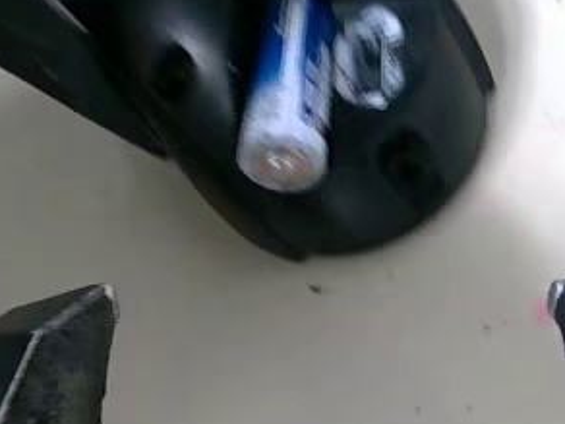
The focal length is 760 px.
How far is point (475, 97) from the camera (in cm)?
13.5
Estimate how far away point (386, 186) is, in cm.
13.4
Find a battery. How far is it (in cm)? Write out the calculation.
Location: (285, 93)
Edges: (250, 85), (331, 90)
Apparent span = √((331 − 250)² + (90 − 85)²) = 81 px
Actual span ≈ 1.4 cm
Distance = focal length × actual span / apparent span = 760 × 1.4 / 81 = 13.1 cm
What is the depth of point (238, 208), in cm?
14.2
